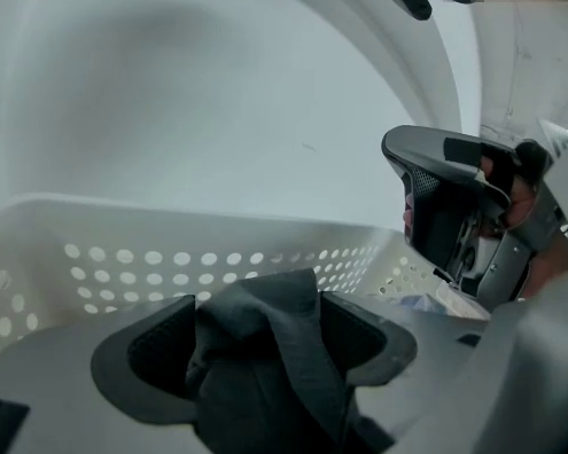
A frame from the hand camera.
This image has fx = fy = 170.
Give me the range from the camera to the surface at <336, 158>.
42 cm
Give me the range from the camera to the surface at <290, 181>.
38 cm
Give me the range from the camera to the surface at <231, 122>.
24 cm
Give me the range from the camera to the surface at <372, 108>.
40 cm
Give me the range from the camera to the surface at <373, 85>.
36 cm
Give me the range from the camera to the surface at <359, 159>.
48 cm
